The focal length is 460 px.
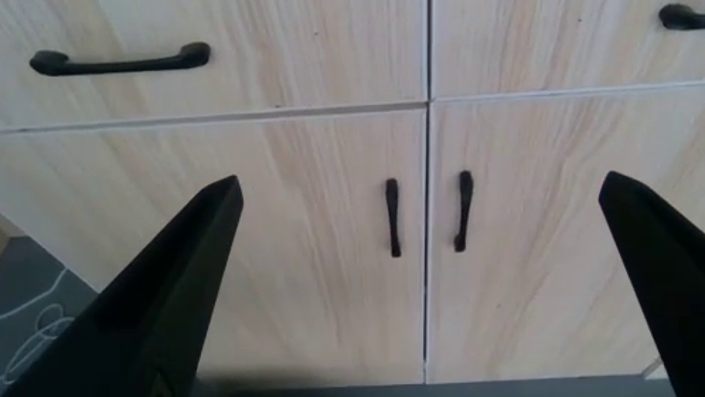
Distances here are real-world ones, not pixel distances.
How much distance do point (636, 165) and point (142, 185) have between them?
1.718ft

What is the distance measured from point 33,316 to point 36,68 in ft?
3.600

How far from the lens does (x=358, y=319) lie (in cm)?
79.6

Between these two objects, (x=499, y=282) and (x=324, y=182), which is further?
(x=499, y=282)

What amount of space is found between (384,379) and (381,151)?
2.215 ft

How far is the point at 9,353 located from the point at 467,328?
3.643 ft

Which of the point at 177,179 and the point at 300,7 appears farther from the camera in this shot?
the point at 177,179

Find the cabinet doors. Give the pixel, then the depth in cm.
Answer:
(378, 287), 70.9 cm

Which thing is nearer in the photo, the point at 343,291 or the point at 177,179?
the point at 177,179

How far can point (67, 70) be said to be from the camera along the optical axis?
36.6 centimetres

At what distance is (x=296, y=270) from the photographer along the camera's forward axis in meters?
0.663

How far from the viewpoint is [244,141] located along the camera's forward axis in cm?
44.6

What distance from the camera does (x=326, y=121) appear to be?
0.425 metres

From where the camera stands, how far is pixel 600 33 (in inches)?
14.18

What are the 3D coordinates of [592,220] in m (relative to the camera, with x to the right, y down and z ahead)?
(0.303, 0.028, 0.564)

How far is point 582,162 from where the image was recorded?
488mm

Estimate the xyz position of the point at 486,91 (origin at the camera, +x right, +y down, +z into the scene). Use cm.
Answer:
(11.8, -9.4, 40.3)

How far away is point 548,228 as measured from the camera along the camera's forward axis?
22.82 inches
